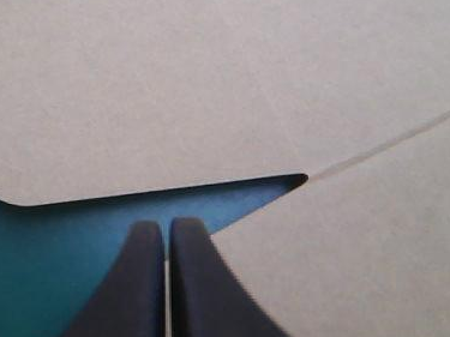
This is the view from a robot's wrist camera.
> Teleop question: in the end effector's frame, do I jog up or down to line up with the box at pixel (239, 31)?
The gripper should go up.
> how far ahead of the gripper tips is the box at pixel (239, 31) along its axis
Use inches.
4.6in more.
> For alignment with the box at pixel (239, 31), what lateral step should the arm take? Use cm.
About 2.9cm to the right.
